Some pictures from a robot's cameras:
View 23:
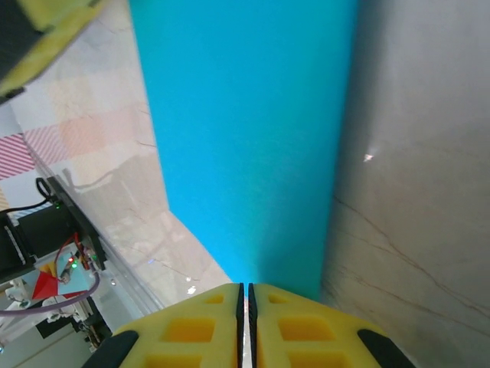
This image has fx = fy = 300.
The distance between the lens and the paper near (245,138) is 8.9 cm.
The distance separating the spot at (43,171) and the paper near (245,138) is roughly 62.4 cm.
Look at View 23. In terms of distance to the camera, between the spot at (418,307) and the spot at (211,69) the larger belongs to the spot at (211,69).
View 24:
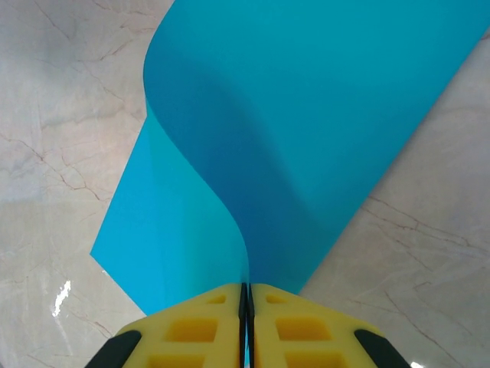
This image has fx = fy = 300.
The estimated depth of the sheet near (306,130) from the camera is 9.8 cm.
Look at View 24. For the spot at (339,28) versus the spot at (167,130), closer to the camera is the spot at (339,28).
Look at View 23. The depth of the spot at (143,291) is 29.4 cm.
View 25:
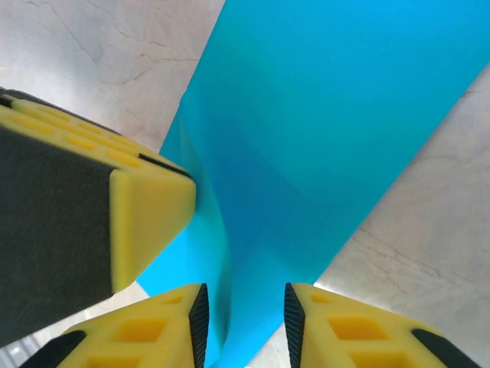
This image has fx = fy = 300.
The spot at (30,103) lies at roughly 9.8 cm from the camera.
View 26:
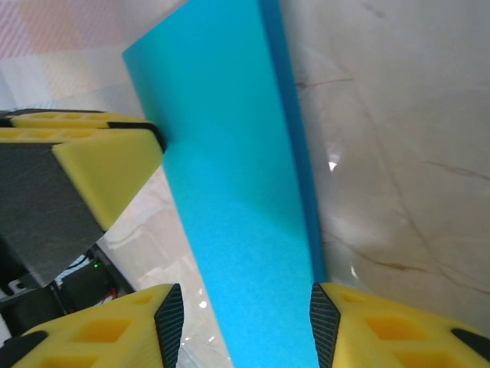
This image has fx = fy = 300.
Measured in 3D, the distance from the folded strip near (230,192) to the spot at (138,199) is 13.4 cm.
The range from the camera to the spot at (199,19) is 9.0 cm.
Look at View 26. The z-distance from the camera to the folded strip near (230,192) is 11.4 cm.
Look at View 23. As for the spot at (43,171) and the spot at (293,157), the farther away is the spot at (43,171).
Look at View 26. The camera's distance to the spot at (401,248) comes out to 7.6 cm.
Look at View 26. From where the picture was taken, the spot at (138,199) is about 22.6 cm away.
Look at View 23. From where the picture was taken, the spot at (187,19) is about 8.7 cm away.
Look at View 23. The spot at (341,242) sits 7.7 cm from the camera.
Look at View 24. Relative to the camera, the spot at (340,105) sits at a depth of 9.3 cm.
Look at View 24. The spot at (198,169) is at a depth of 12.0 cm.
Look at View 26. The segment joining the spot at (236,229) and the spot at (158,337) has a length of 5.7 cm.
